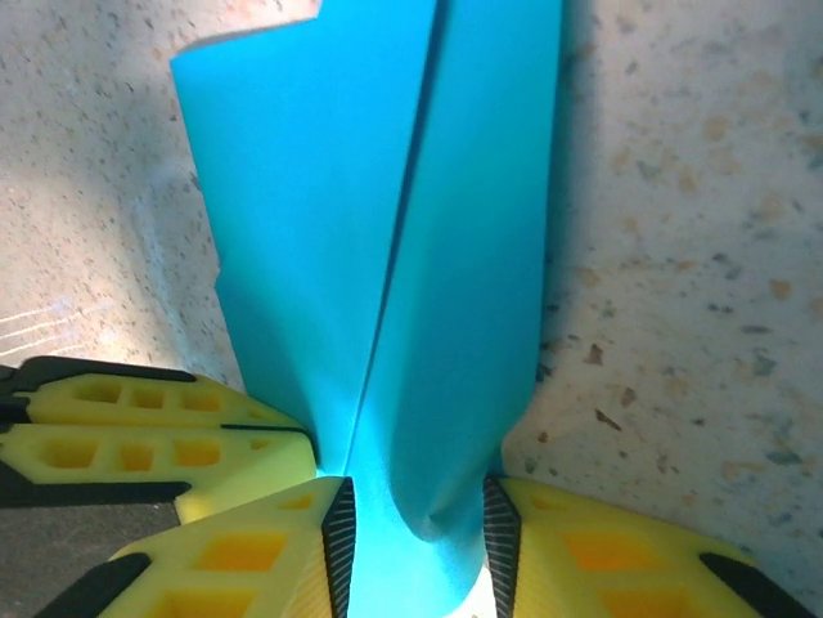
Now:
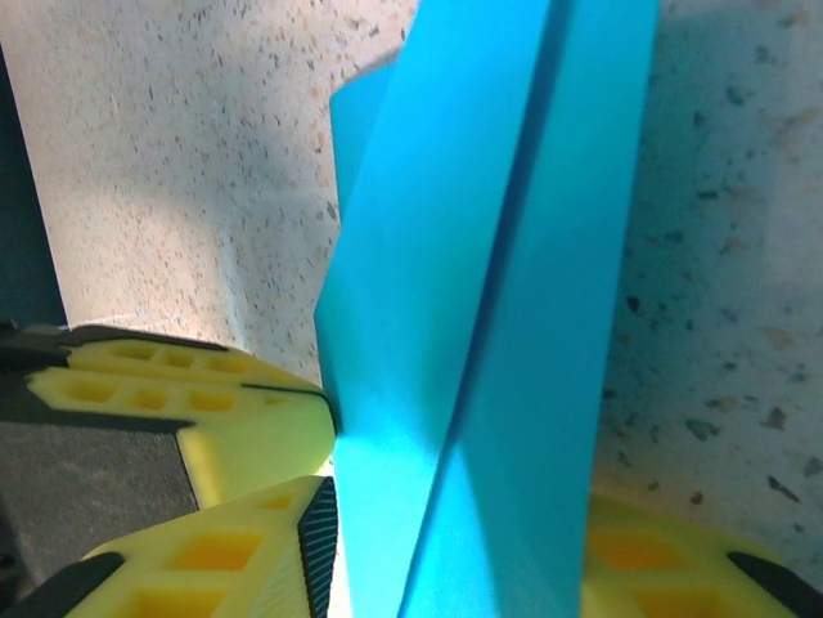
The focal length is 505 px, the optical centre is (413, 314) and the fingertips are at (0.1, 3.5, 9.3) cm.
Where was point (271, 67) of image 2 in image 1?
[113, 28]
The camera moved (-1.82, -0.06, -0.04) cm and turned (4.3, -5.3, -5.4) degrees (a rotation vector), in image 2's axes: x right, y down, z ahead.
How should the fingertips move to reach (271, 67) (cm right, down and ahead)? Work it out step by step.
In image 1: (113, 28)
Lens distortion: small
Without the rotation = (113, 28) rotated by (-4.3, 5.3, 5.4) degrees = (207, 65)
Disparity in x = 207 - 271 = -64 px
Pixels from centre = 207 - 413 = -206 px
Depth = (focal length * move right - pixels from centre * move ahead) / disparity = (505 * (-1.82) - (-206) * (-0.04)) / (-64) = (-919.1 - 8.24) / (-64) = -927.34 / (-64) = 14.5 cm
Right of the camera = (x - centre x) * depth / focal length = (271 - 413) * 14.5 / 505 = -4.1 cm
Down from the camera = (y - centre y) * depth / focal length = (67 - 314) * 14.5 / 505 = -7.1 cm
Offset = (right, down, depth) - fingertips = (-4.1, -7.1, 14.5) - (0.1, 3.5, 9.3) = (-4.2, -10.6, 5.2) cm
Would the fingertips close on that exact spot? no
